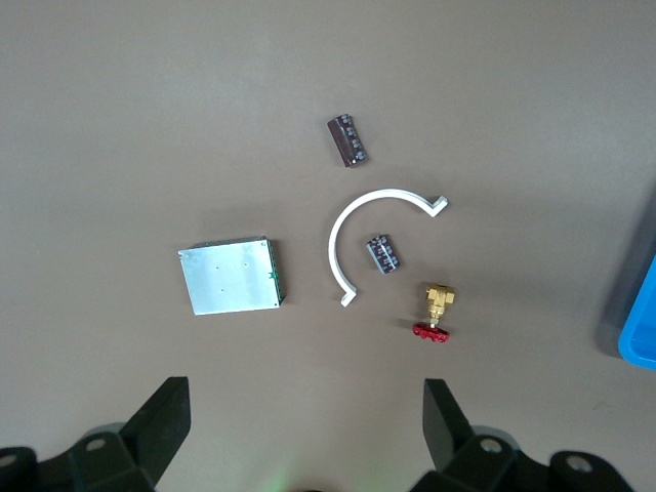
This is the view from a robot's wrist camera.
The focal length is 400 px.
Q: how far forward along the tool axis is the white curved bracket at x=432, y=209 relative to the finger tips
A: approximately 0.353m
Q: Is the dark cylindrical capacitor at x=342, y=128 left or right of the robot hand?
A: right
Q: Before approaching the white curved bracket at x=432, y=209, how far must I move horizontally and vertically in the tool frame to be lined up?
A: right by 0.138m, up by 0.084m
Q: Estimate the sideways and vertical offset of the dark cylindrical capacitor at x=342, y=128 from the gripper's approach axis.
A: right by 0.024m, up by 0.184m
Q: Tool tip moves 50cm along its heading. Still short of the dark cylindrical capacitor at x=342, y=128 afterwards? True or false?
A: false
